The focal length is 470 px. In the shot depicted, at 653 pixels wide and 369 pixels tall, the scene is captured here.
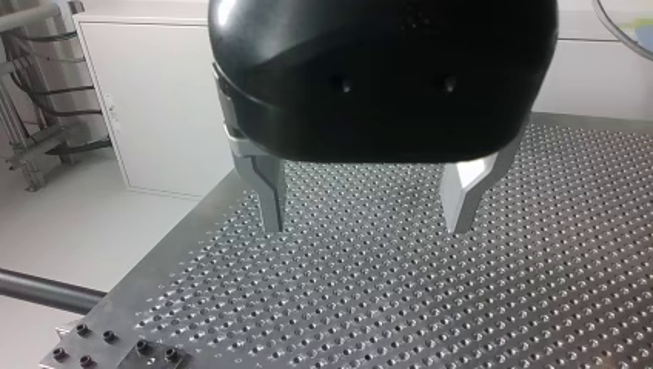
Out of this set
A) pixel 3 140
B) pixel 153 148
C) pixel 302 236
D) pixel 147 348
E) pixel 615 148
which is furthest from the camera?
pixel 3 140

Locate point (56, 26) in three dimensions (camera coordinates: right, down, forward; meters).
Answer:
(-1.156, -0.724, 1.966)

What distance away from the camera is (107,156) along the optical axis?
2.430 metres

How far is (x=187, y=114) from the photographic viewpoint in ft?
5.598

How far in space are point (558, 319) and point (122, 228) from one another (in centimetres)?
178.8

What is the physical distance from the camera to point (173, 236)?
1.893ft

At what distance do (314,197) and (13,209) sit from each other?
1.942 meters

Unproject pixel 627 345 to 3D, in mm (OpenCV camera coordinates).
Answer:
(264, 131, 418)

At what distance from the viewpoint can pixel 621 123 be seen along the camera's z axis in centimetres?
82.2

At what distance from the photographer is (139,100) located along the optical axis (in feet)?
5.676

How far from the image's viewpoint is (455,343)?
1.395ft

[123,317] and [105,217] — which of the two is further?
[105,217]

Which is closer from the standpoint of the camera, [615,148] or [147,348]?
[147,348]

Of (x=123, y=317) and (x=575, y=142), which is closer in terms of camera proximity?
(x=123, y=317)

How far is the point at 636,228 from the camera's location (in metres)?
0.566

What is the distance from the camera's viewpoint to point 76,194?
6.947 feet

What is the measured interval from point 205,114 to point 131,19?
1.259ft

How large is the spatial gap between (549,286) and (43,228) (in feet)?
6.552

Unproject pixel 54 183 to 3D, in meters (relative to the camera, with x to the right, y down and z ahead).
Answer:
(-1.301, -0.072, 2.206)

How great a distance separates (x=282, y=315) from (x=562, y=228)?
1.163 ft

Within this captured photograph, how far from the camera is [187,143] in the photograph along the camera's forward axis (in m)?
1.785

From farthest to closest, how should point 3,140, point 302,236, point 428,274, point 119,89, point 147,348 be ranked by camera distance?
point 3,140
point 119,89
point 302,236
point 428,274
point 147,348

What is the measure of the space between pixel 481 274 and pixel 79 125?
2.313 m
